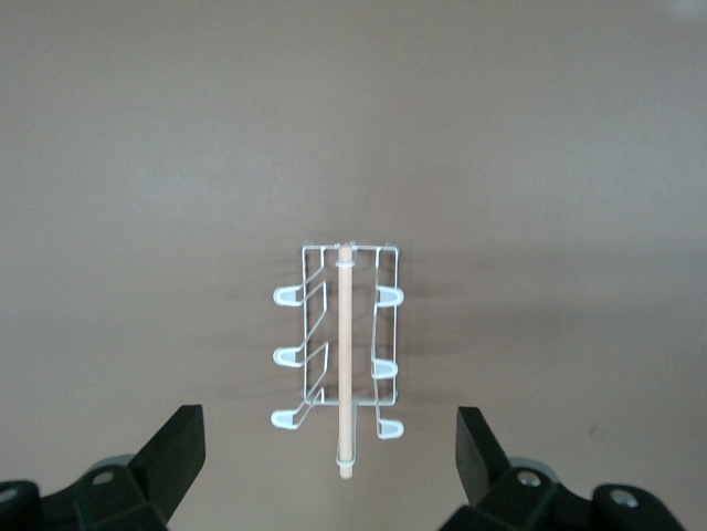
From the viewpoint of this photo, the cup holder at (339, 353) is 44 centimeters away.
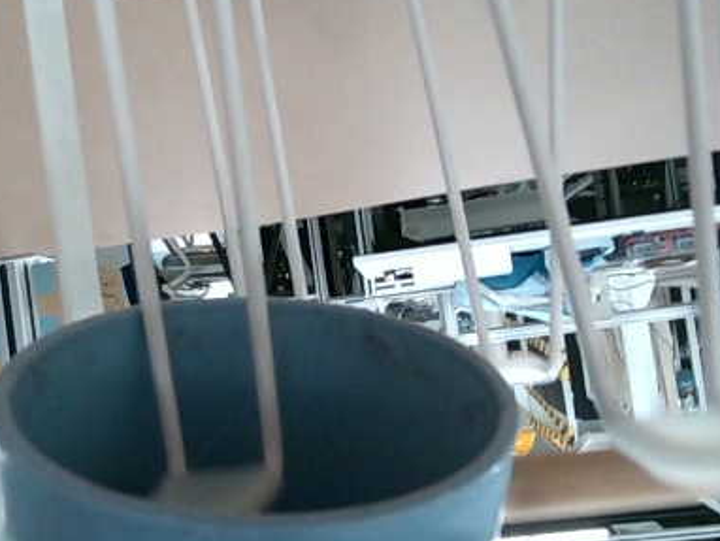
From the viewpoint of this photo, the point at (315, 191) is 70 centimeters away.
